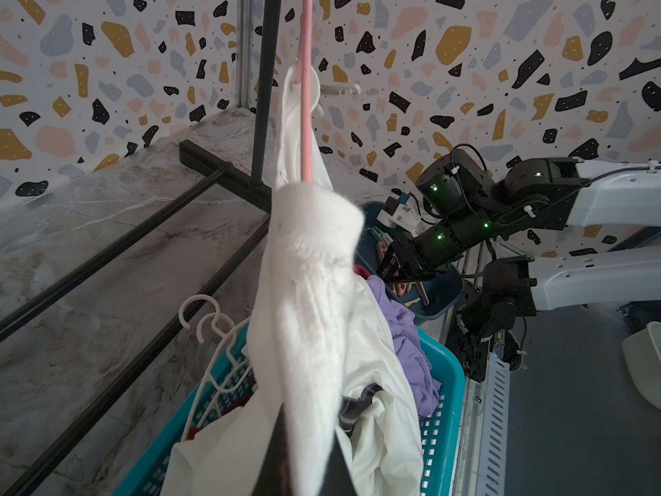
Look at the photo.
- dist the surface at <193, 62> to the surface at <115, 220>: 42 centimeters
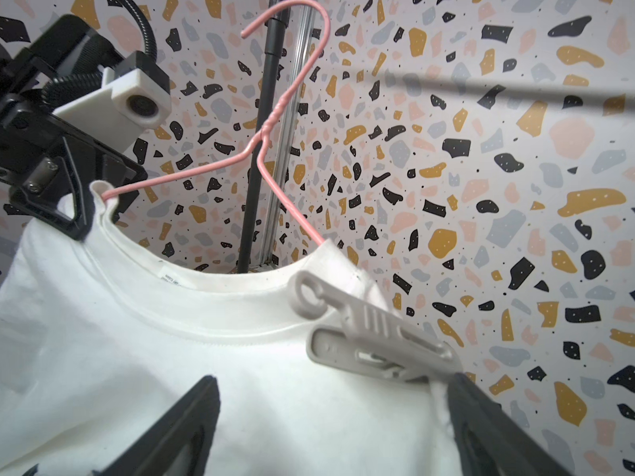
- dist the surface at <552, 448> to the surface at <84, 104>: 77 centimeters
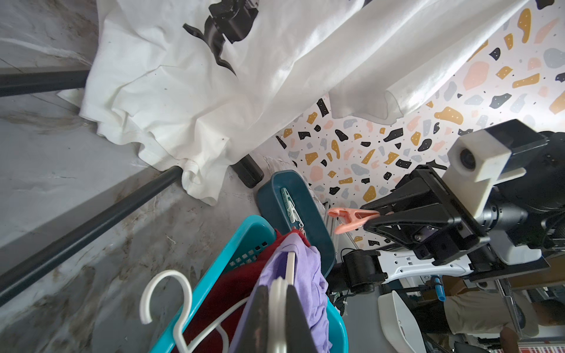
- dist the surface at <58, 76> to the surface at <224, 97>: 19 centimeters
